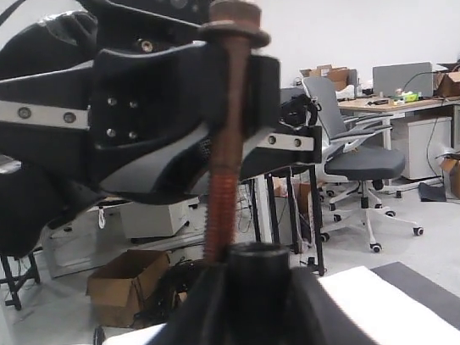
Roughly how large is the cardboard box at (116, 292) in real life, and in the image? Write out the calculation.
True size: about 41.4 cm
Endpoints: (99, 322), (141, 250)
Size in the image = sqrt((141 - 99)^2 + (322 - 250)^2) = 83 px
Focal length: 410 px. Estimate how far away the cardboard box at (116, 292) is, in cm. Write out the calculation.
Distance = focal length * true size / size in the image = 410 * 41.4 / 83 = 204.5 cm
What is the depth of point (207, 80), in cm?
11.9
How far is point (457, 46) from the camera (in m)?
4.520
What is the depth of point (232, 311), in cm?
10.9
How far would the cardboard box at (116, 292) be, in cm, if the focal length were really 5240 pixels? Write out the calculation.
Distance = focal length * true size / size in the image = 5240 * 41.4 / 83 = 2613.7 cm
